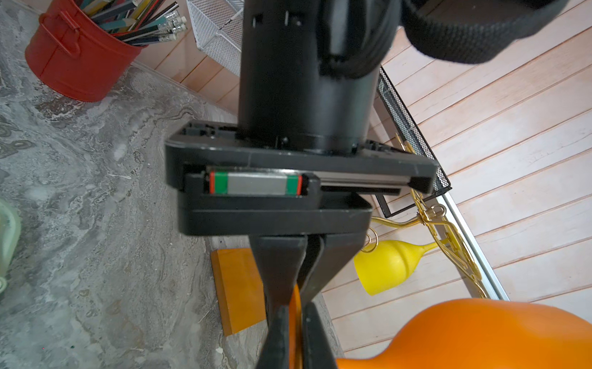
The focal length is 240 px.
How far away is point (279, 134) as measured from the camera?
3.48 inches

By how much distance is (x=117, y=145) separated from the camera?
354 mm

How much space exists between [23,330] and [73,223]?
10.1 centimetres

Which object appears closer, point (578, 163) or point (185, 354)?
point (185, 354)

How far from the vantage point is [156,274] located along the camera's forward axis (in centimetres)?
32.2

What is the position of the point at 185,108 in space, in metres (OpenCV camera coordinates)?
(-0.241, -0.155, 0.522)

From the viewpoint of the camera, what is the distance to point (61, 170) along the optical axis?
0.283 m

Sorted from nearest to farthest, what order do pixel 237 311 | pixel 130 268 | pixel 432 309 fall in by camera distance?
pixel 432 309 < pixel 130 268 < pixel 237 311

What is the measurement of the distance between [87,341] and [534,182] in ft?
2.589

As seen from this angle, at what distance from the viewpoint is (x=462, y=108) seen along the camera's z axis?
1.916 ft

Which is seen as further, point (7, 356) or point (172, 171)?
point (7, 356)

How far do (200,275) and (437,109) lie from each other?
24.97 inches

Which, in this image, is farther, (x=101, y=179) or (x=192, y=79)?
(x=192, y=79)

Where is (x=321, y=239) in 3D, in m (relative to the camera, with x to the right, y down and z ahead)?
(0.010, 0.021, 0.098)

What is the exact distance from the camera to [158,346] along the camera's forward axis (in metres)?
0.288

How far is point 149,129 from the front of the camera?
0.415 m

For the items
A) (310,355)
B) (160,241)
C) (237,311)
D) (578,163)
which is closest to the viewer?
(310,355)

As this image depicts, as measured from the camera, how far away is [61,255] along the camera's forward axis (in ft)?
0.821

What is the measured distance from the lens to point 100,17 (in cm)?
27.1

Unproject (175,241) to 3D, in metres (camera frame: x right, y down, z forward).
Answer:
(-0.183, 0.080, 0.366)

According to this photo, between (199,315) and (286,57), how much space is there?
1.208 feet

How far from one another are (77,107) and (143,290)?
0.822 feet

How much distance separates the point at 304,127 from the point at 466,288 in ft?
2.182
